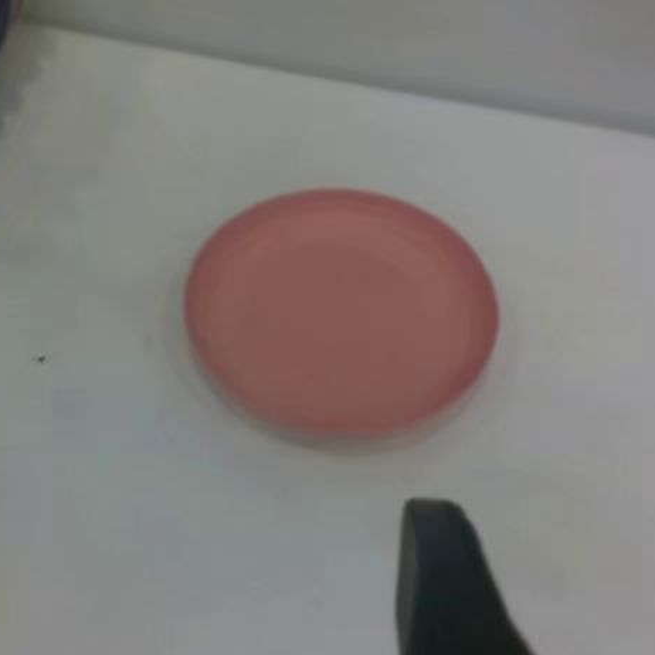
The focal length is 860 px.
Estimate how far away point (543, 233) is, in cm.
61.4
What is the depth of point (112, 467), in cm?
51.4
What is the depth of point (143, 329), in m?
0.573
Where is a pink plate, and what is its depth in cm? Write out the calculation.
Position in the image: (342, 311)
Endpoints: (186, 313), (498, 313)
Size in pixels = 498 - 186 = 312 px
Actual size ≈ 20.1 cm
Distance = focal length · actual size / size in pixels = 860 · 20.1 / 312 = 55.4 cm
